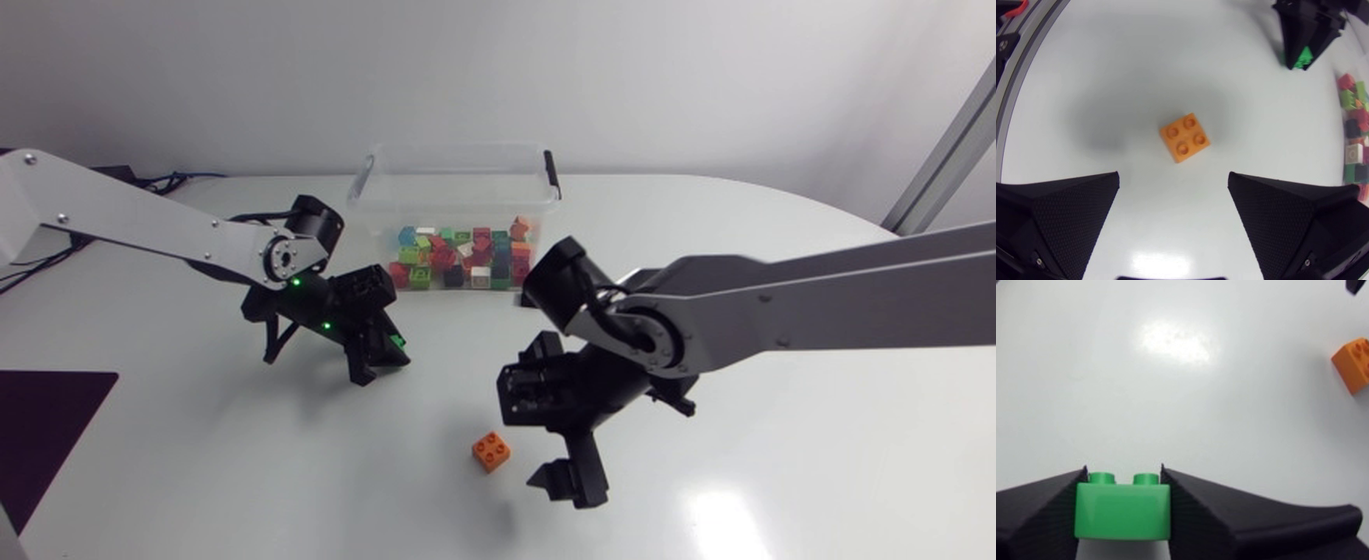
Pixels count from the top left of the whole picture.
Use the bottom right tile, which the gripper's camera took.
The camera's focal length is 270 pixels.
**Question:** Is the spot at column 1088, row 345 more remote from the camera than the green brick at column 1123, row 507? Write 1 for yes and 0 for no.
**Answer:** 1

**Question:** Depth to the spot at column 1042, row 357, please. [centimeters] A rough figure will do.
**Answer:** 14 centimeters

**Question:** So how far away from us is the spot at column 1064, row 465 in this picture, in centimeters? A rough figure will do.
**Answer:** 12 centimeters

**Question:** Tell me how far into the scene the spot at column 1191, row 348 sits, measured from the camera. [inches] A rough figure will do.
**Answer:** 6 inches

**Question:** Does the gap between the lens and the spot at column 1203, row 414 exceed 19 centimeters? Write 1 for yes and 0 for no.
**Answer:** 0

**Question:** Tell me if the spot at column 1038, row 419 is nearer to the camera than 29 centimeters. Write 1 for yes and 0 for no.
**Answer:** 1

